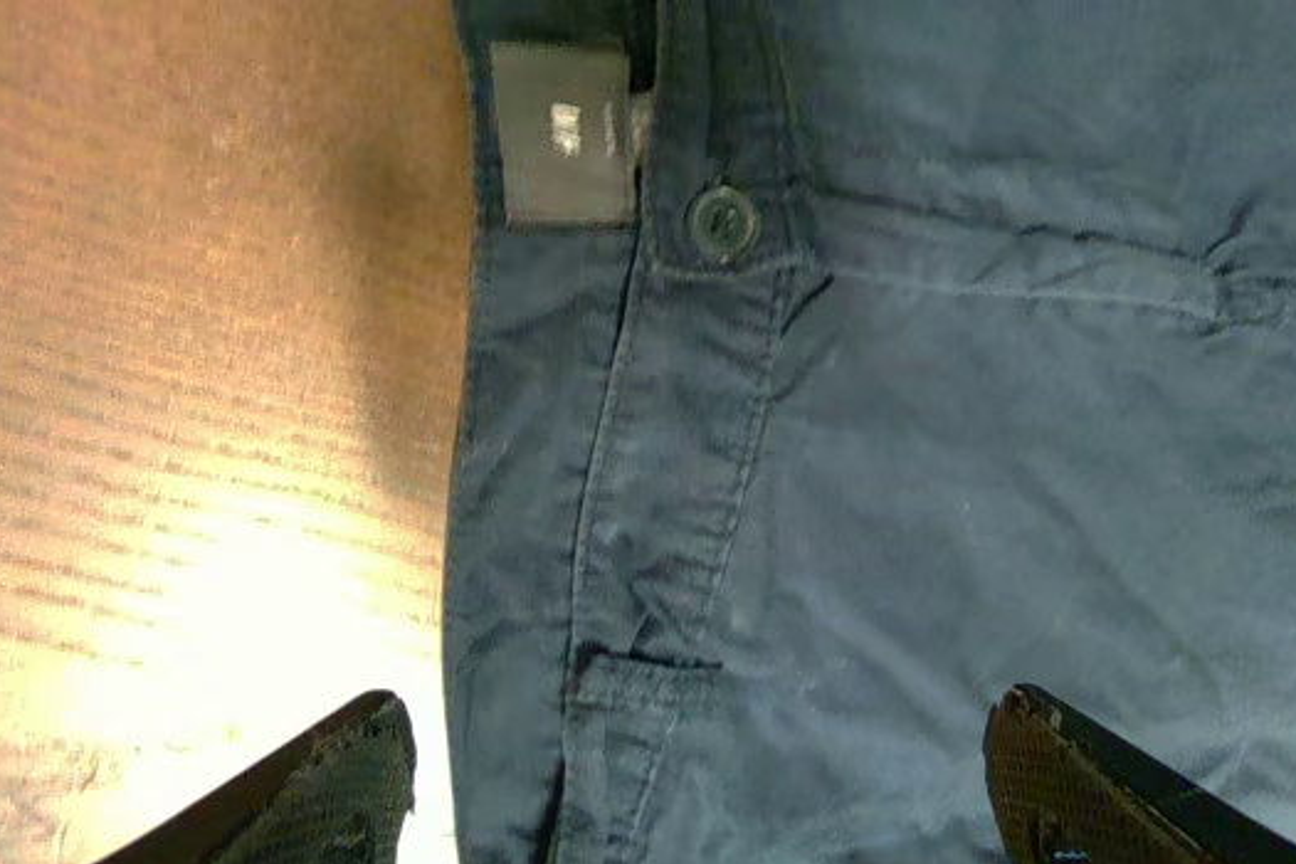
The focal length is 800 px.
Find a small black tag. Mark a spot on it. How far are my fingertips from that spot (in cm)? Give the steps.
Where the fingertips would meet: pixel (694, 730), depth ≈ 9.5 cm
Small black tag: pixel (561, 85), depth ≈ 18.5 cm
Forward = object depth − fingertip depth = 18.5 − 9.5 = 9.0 cm
Right of the fingertips ≈ -3.2 cm
Down from the fingertips ≈ -11.7 cm
Straight-line distance = √(forward² + right² + down²) = √(9.0² + (-3.2)² + (-11.7)²) = 15.1 cm
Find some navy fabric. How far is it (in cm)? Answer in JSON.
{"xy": [889, 467], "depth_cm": 23.1}
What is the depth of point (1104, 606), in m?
0.268
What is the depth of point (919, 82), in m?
0.216
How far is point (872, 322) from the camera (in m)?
0.222
